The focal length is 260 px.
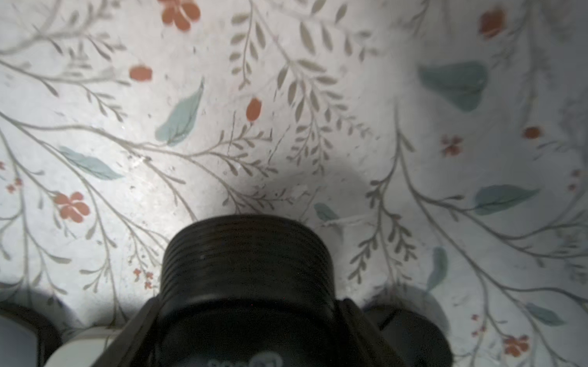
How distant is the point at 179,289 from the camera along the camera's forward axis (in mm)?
68

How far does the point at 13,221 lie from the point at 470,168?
0.708ft

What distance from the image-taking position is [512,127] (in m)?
0.136

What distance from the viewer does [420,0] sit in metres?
0.110

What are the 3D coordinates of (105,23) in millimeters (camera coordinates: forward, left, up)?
(88, 73, 58)

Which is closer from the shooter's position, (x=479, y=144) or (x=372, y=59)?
(x=372, y=59)

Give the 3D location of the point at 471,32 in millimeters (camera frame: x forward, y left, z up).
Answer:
(118, -73, 60)

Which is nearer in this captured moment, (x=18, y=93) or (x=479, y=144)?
(x=18, y=93)

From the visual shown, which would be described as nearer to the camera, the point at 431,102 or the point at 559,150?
the point at 431,102

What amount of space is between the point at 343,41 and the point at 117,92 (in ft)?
0.314

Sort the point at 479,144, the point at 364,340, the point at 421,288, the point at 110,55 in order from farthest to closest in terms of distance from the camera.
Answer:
1. the point at 421,288
2. the point at 479,144
3. the point at 110,55
4. the point at 364,340

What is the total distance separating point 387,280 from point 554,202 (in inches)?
3.54

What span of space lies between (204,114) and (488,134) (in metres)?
0.130

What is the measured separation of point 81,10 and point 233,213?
0.324ft

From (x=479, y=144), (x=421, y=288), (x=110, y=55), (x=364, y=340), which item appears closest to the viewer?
(x=364, y=340)

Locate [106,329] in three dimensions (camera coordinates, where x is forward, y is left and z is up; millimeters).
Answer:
(122, 94, -68)

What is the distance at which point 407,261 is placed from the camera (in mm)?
149

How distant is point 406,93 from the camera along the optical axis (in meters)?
0.121

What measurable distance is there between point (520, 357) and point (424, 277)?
0.086m

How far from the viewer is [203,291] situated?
0.066 meters

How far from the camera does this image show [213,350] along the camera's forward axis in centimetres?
6.6

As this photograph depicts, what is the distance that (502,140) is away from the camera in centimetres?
13.7

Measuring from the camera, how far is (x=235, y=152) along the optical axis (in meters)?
0.114
